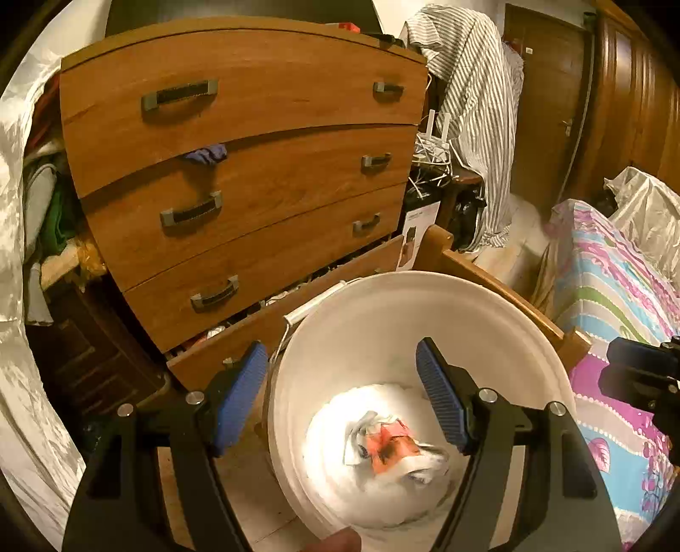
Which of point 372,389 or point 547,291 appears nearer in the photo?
point 372,389

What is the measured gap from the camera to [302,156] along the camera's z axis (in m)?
0.434

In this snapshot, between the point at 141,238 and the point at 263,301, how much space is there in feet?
1.064

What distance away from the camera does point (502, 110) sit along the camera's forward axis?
868mm

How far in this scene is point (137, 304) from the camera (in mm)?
355

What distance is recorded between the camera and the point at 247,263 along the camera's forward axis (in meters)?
0.491

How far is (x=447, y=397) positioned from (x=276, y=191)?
17.60 inches

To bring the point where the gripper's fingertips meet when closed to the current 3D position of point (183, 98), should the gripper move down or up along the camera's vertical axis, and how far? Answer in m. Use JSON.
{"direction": "up", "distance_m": 0.271}

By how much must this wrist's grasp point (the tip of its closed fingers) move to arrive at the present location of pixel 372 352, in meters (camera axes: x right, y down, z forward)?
(0.033, 0.040, 0.138)

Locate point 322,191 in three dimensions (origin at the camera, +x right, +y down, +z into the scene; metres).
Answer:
(-0.042, -0.190, 0.521)

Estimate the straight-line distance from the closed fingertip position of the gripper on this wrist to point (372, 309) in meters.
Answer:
0.111

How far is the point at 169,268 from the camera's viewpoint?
0.374 m

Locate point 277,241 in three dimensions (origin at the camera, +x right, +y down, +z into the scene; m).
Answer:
(-0.133, -0.083, 0.515)

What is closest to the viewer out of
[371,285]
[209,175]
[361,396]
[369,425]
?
[371,285]

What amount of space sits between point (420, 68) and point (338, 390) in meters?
0.705

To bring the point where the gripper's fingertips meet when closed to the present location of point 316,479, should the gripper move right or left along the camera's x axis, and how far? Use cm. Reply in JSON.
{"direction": "left", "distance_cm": 2.5}

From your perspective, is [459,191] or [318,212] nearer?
[318,212]

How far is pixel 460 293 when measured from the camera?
0.770ft

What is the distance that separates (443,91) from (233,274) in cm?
122.9

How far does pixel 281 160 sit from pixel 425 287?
1.088ft

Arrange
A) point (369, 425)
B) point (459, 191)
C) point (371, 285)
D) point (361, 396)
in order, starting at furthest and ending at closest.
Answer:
1. point (459, 191)
2. point (361, 396)
3. point (369, 425)
4. point (371, 285)

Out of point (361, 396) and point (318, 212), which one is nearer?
point (361, 396)

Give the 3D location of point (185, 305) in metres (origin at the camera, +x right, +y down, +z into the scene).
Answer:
(-0.302, 0.045, 0.434)

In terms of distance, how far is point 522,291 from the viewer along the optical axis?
1.042m

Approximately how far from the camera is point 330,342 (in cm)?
22.0

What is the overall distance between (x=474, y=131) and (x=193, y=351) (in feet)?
4.308

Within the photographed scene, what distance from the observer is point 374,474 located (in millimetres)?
221
